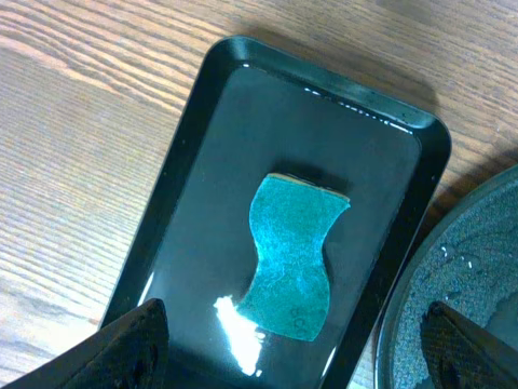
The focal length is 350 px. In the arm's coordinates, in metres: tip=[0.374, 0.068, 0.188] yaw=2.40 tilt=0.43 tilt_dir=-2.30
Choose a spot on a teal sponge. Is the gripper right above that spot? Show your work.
Teal sponge: at (289, 259)
Spot straight below the gripper: (294, 235)
Offset right in the image ≈ -0.004 m
Offset up in the image ≈ -0.020 m
Image right, in the arm's axes = (cos(yaw), sin(yaw)) = (cos(2.40), sin(2.40)) = (-0.737, 0.675)
Image up, in the arm's axes = (-sin(yaw), cos(yaw)) = (-0.675, -0.737)
Move = offset right × image right + offset up × image up = -0.004 × (-0.737, 0.675) + (-0.020) × (-0.675, -0.737) = (0.016, 0.012) m
Target = tip + move = (0.374, 0.068) + (0.016, 0.012) = (0.390, 0.080) m
Length of the move = √(0.016² + 0.012²) = 0.02000 m
Lined up (within 0.02 m)? 0.02000 ≥ 0.02, so no
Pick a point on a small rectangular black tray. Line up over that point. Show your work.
Small rectangular black tray: at (195, 195)
Spot straight below the gripper: (294, 235)
Offset right in the image ≈ -0.083 m
Offset up in the image ≈ 0.028 m
Image right, in the arm's axes = (cos(yaw), sin(yaw)) = (cos(2.40), sin(2.40)) = (-0.737, 0.675)
Image up, in the arm's axes = (-sin(yaw), cos(yaw)) = (-0.675, -0.737)
Move = offset right × image right + offset up × image up = -0.083 × (-0.737, 0.675) + 0.028 × (-0.675, -0.737) = (0.042, -0.077) m
Target = tip + move = (0.374, 0.068) + (0.042, -0.077) = (0.416, -0.009) m
Length of the move = √(0.042² + (-0.077)²) = 0.088 m
Lined up to begin with (within 0.02 m)? 0.088 ≥ 0.02, so no
